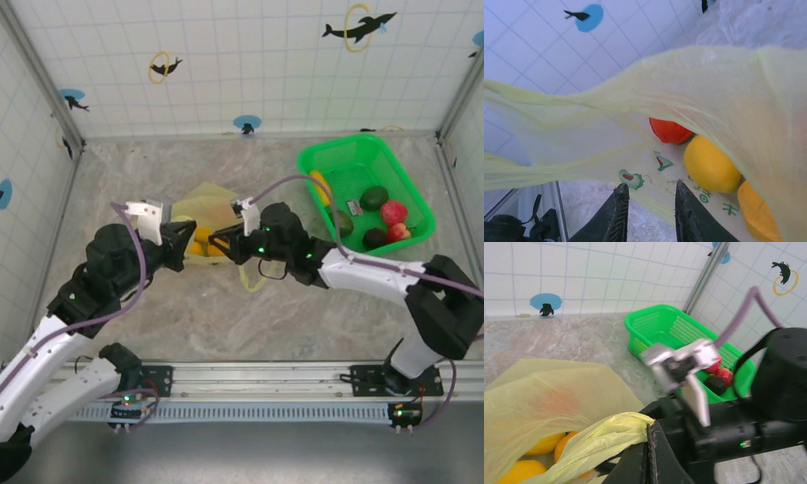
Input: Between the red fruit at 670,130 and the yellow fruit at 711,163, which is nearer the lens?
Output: The yellow fruit.
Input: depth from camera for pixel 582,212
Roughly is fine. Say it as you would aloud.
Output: Thirty-eight centimetres.
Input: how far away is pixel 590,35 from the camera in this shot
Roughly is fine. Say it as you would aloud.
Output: Fifty-three centimetres.
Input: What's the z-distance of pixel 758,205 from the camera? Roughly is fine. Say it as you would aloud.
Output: Eighteen centimetres.
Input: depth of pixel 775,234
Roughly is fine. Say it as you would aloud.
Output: Seventeen centimetres.
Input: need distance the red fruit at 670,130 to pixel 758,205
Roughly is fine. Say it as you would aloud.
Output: Seventeen centimetres.
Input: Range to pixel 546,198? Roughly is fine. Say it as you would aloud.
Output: Forty-seven centimetres.
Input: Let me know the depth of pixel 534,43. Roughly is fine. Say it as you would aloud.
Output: Forty-seven centimetres.
